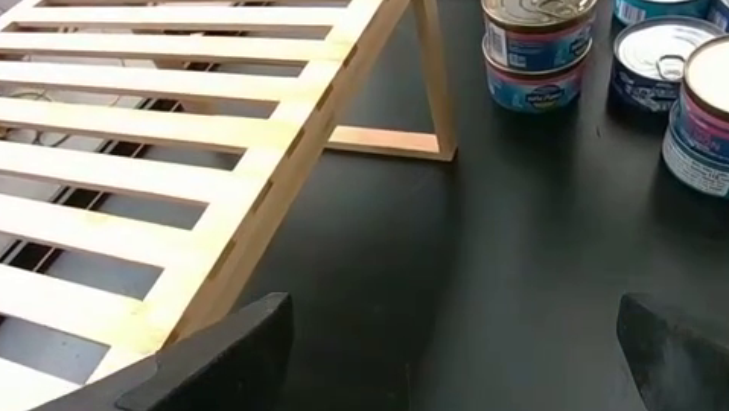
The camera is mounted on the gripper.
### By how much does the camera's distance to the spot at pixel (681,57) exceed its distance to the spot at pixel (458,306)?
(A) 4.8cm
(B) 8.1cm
A

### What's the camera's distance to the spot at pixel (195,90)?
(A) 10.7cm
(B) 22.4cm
B

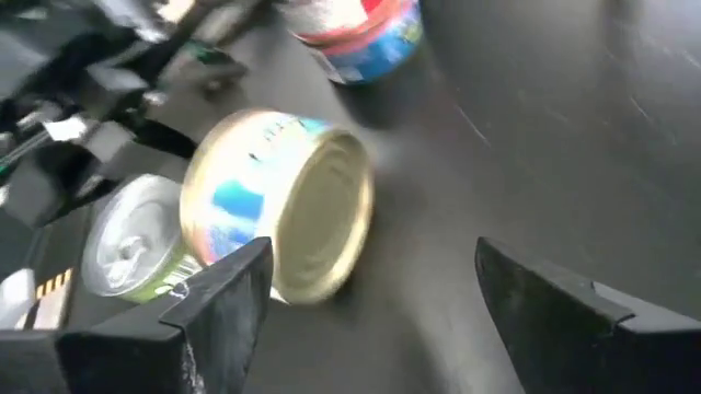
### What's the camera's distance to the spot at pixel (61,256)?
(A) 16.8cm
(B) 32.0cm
B

